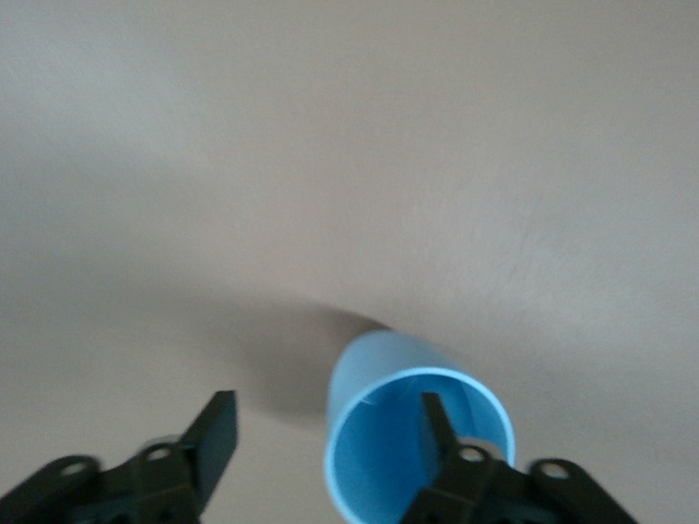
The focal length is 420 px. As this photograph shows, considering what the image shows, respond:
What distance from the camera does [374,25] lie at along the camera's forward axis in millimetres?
239

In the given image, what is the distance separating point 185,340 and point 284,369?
0.200 feet

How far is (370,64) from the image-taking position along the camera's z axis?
241 mm

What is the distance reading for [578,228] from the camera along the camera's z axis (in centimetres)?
26.3

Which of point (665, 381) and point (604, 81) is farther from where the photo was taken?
point (665, 381)

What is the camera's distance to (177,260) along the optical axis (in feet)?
0.798

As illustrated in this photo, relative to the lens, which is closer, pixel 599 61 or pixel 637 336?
pixel 599 61

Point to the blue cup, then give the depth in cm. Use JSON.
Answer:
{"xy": [382, 377], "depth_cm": 15.2}

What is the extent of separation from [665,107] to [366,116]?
18.7 centimetres

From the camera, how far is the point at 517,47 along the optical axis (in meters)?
0.247

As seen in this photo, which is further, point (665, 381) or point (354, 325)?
point (665, 381)

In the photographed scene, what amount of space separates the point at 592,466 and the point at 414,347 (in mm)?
178

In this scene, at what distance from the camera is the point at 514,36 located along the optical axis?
24.6 centimetres

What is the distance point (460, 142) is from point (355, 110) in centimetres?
6.5

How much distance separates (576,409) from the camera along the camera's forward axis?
27.6cm

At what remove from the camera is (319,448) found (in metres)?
0.264

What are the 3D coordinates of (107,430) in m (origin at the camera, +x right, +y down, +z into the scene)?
(-0.146, 0.098, 0.250)

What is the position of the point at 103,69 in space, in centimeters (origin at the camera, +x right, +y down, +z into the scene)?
(-13.6, -10.7, 22.8)
